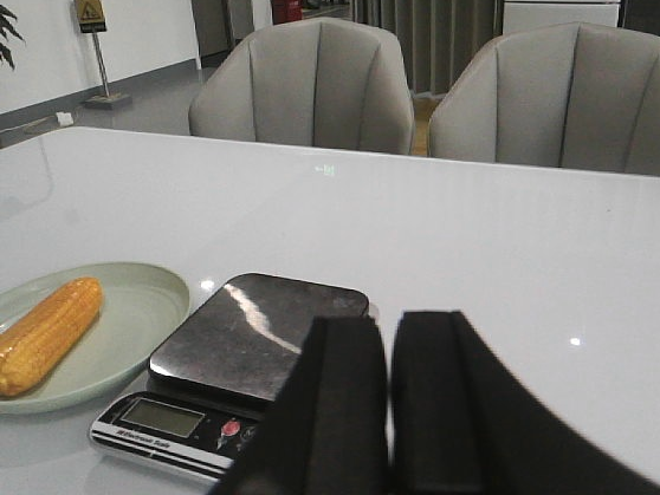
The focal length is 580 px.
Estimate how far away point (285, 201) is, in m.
0.782
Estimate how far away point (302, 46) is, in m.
1.263
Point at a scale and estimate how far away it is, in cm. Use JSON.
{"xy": [221, 368], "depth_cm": 42.0}
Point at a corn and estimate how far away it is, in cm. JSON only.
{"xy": [32, 346], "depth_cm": 44.6}
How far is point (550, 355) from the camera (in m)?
0.484
